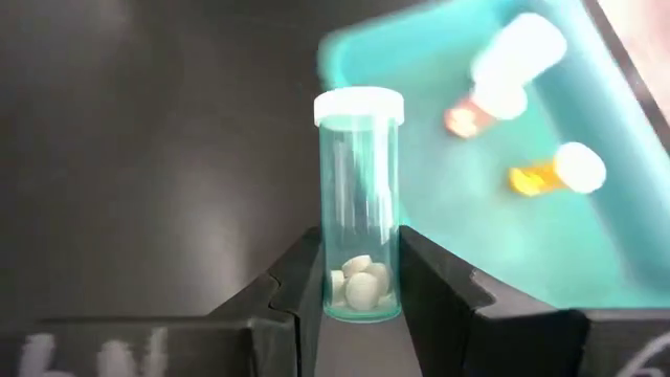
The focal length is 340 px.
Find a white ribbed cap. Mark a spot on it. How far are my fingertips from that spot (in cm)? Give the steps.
Where the fingertips would meet: pixel (365, 243), depth ≈ 10.9 cm
White ribbed cap: pixel (580, 165), depth ≈ 22.2 cm
Ahead = object depth − fingertip depth = 22.2 − 10.9 = 11.3 cm
Right of the fingertips ≈ 15.4 cm
Down from the fingertips ≈ -3.2 cm
Distance = √(ahead² + right² + down²) = √(11.3² + 15.4² + (-3.2)²) = 19.4 cm
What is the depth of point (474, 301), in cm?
6.1
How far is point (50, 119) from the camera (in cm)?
25.8
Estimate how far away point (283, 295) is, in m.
0.064
